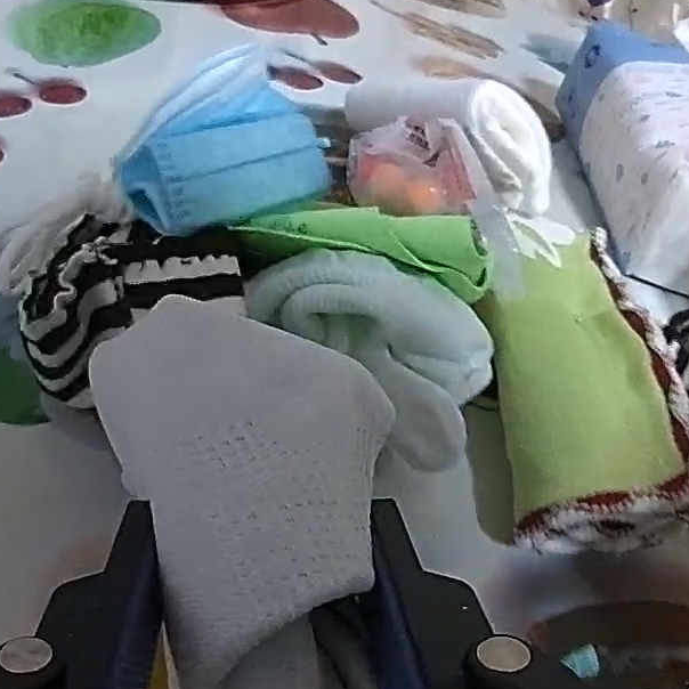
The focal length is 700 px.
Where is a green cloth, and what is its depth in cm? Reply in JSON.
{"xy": [438, 246], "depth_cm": 16.7}
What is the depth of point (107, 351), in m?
0.12
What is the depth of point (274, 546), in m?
0.09
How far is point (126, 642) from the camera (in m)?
0.08
